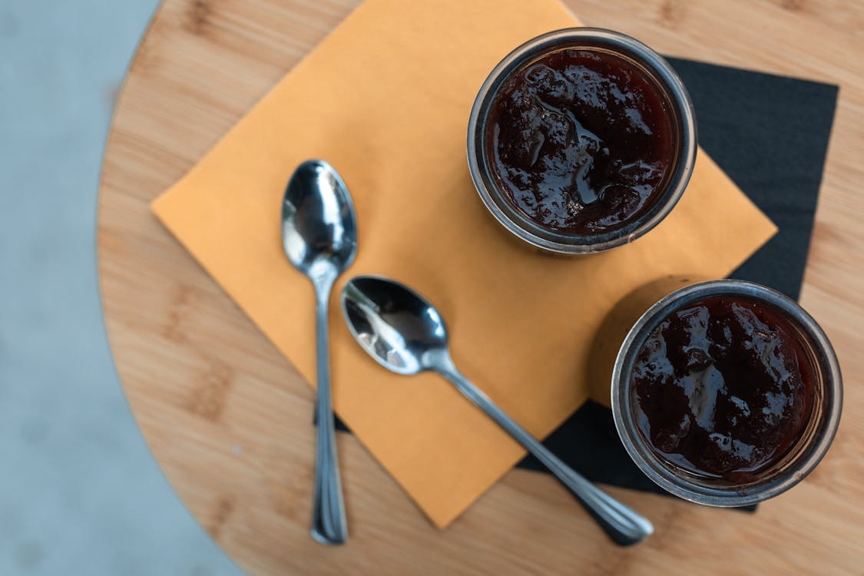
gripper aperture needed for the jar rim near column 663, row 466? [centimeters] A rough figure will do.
~7 cm
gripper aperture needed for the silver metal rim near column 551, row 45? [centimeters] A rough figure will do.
~7 cm
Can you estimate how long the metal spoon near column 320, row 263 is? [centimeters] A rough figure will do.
~14 cm
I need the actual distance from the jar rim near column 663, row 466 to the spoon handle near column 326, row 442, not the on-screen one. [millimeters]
~122 mm
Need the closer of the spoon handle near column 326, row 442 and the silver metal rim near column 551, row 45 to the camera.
the silver metal rim
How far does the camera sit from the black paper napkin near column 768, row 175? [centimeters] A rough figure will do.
~32 cm
